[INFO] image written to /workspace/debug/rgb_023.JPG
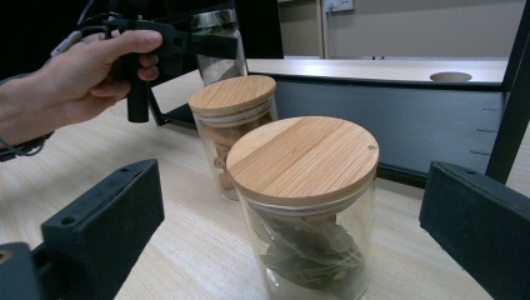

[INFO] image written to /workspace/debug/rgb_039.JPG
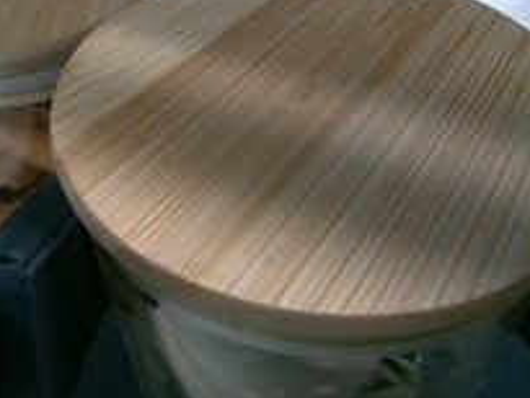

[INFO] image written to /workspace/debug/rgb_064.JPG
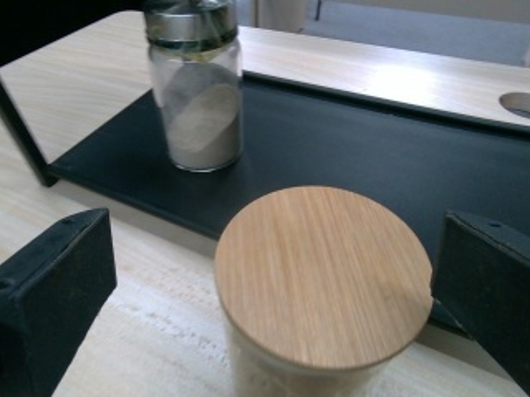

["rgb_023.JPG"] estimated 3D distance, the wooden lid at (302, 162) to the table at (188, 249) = 12.7 cm
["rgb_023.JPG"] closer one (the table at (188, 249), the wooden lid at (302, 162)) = the wooden lid
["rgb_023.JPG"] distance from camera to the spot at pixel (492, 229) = 6.8 cm
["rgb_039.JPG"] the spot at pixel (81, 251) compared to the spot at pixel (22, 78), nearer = the spot at pixel (81, 251)
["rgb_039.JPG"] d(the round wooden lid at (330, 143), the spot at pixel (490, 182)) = 2.0 cm
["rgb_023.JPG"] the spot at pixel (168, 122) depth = 43.1 cm
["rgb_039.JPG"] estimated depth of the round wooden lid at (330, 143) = 7.4 cm
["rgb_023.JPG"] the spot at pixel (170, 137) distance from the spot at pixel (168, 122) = 6.1 cm
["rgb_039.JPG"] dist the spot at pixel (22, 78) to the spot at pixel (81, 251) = 8.0 cm
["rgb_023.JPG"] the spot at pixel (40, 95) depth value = 27.9 cm
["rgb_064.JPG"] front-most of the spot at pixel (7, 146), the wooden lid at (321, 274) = the wooden lid at (321, 274)
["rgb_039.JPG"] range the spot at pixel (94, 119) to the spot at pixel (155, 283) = 2.5 cm
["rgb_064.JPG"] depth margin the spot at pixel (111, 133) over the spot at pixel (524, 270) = 28.8 cm
